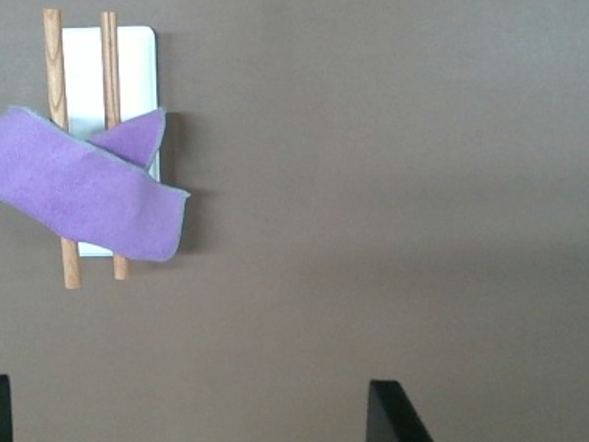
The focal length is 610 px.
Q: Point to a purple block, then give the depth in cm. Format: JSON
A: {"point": null, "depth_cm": null}
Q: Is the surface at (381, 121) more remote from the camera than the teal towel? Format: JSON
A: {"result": null}
Q: In this picture, how far from the camera is the towel? Give it in cm. Format: JSON
A: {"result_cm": 49.6}
